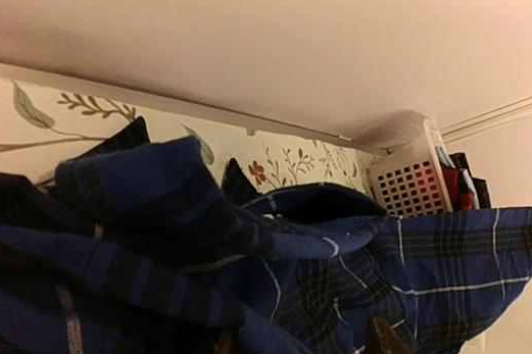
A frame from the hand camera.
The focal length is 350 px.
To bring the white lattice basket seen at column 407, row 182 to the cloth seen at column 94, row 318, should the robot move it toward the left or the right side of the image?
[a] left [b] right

a

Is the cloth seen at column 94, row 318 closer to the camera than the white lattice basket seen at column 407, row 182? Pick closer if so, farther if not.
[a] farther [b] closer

b

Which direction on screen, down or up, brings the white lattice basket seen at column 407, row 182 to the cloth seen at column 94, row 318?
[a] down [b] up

a

